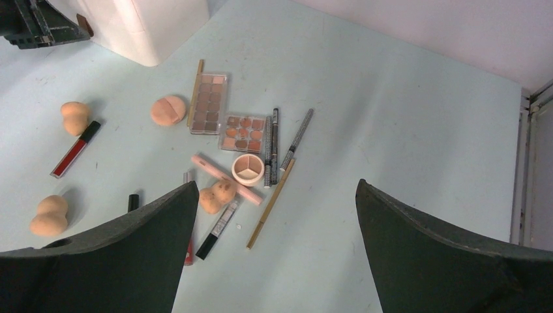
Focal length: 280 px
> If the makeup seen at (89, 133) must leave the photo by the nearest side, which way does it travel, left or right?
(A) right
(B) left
(B)
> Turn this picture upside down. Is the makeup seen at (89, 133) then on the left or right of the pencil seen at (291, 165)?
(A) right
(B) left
(A)
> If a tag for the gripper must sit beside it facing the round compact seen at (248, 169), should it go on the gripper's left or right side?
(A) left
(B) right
(A)
